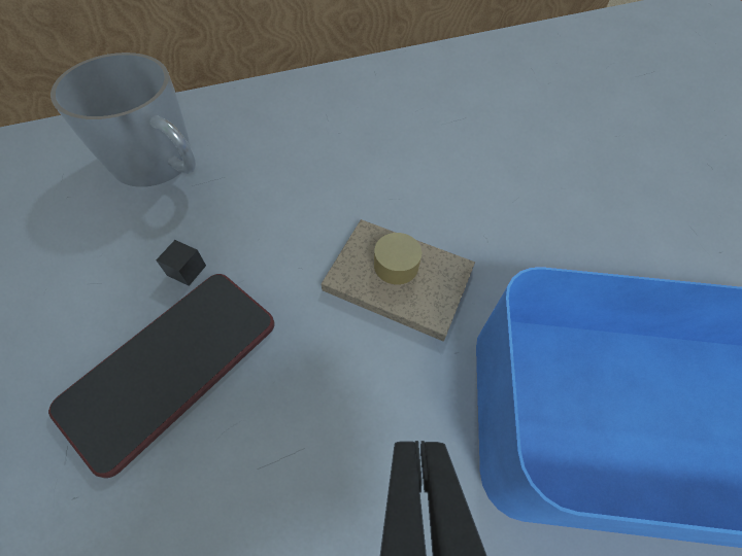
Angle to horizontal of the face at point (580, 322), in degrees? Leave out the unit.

90

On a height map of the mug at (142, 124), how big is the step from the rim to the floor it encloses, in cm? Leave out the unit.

7.6

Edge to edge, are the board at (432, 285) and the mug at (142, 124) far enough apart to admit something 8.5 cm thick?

Yes

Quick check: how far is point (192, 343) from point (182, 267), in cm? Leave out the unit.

6.1

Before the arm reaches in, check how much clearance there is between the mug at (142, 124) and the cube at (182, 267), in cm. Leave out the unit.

7.1

